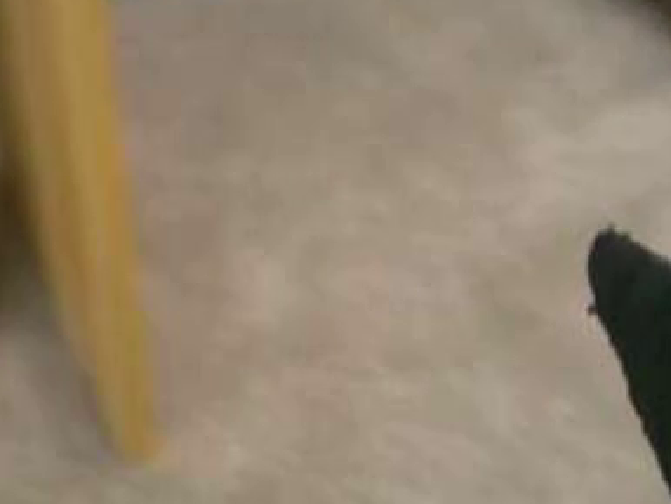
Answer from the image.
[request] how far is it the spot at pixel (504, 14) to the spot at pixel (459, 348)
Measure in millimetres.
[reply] Estimated: 501 mm.
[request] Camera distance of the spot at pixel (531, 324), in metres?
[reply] 0.768 m.
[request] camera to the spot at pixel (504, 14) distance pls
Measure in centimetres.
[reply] The spot at pixel (504, 14) sits about 114.0 cm away.
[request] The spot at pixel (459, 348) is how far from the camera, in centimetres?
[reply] 74.6 cm, roughly.
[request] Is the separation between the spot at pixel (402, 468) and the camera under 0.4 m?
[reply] No
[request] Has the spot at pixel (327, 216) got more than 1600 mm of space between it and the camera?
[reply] No
